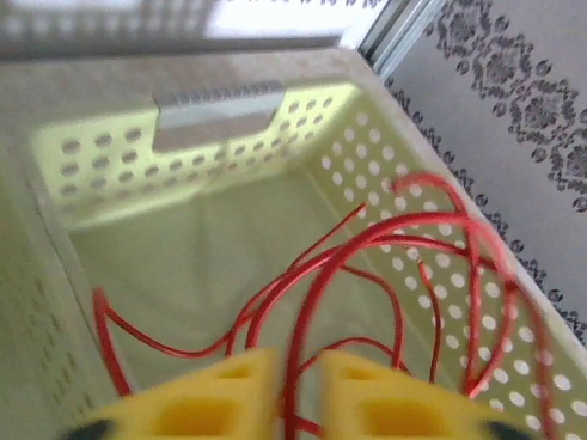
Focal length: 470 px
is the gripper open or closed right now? it looks nearly closed, with just a narrow gap between the two fingertips.
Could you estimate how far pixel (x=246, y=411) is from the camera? approximately 2.7 inches
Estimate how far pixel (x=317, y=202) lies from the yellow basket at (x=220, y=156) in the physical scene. approximately 3.6 inches
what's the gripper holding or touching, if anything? it looks like it has a red cord between its fingers, though the blur makes the grip hard to confirm.
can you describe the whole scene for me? a pale yellow-green plastic basket with round holes in its sides fills most of the view, with a red cord looping around in and above it. two blurry yellow gripper fingertips poke in at the bottom. there's a light surface with a dark ornate floral pattern on the right, and something white with holes along the top.
